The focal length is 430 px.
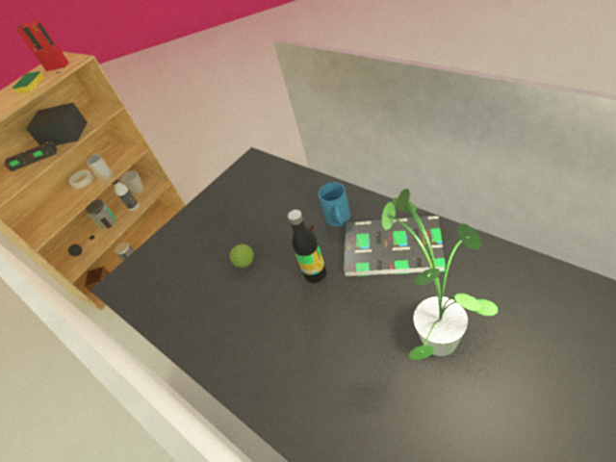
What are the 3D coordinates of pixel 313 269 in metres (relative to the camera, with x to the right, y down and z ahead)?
(0.015, 0.097, 1.072)

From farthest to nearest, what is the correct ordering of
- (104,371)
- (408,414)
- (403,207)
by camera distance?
(408,414) → (403,207) → (104,371)

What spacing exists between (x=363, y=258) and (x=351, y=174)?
2.297 ft

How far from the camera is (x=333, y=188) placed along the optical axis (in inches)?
47.80

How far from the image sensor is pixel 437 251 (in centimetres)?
107.1

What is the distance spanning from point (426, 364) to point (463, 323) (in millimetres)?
129

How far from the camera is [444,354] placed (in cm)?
90.9

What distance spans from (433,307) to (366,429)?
28.1 centimetres

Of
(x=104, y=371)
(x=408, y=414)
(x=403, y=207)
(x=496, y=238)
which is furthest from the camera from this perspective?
(x=496, y=238)

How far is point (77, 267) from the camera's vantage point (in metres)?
1.936

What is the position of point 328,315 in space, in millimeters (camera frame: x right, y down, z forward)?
(52, 205, 1045)

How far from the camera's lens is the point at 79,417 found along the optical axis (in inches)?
67.37

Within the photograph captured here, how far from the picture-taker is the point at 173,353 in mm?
1071

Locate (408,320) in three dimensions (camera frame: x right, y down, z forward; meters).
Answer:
(0.234, 0.206, 0.989)

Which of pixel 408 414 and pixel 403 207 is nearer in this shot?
pixel 403 207

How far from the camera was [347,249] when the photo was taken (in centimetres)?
113.7

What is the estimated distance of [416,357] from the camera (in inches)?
30.62

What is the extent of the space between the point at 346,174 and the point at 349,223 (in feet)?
1.985

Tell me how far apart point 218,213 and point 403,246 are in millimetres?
605

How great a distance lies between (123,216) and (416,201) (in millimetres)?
1389

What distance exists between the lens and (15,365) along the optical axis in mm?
1948

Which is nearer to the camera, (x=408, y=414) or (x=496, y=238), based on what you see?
(x=408, y=414)
